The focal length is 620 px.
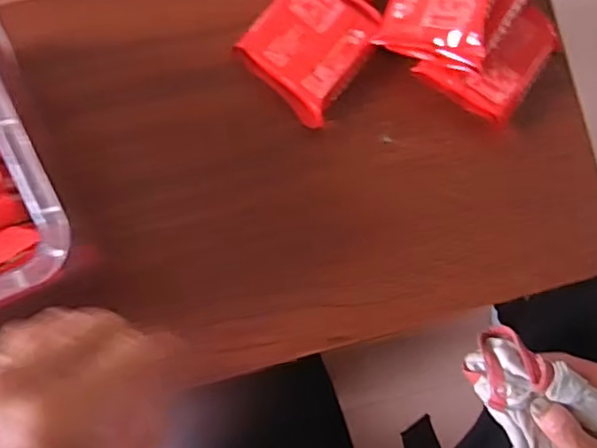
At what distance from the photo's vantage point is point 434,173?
0.470m

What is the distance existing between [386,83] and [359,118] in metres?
0.031

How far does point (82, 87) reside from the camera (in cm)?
47.1

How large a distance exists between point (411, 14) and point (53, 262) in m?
0.274

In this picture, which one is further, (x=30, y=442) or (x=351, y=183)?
(x=351, y=183)

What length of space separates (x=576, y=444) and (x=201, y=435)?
10.24 inches

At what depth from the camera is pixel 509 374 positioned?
40.5 centimetres

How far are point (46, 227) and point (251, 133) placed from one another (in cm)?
20.8

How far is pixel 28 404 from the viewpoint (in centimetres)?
21.2

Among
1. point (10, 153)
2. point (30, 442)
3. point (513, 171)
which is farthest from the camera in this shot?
point (513, 171)

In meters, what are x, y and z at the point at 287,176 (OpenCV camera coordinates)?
(-0.004, -0.034, 0.488)

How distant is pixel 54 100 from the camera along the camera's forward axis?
468mm

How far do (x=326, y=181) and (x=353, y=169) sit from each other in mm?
22

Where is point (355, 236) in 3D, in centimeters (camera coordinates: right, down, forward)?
(4.7, 1.1, 48.5)

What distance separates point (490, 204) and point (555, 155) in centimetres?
5.8

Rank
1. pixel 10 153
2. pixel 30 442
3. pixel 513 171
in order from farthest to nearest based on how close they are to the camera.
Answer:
pixel 513 171, pixel 10 153, pixel 30 442

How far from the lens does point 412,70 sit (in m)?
0.458

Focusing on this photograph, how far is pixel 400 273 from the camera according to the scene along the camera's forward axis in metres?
0.480

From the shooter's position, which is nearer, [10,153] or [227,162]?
[10,153]

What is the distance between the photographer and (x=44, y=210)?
12.07 inches

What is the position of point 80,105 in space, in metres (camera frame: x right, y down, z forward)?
(-0.142, -0.076, 0.471)

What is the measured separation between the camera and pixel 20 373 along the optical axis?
224 millimetres

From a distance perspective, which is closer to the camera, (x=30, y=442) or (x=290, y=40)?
(x=30, y=442)
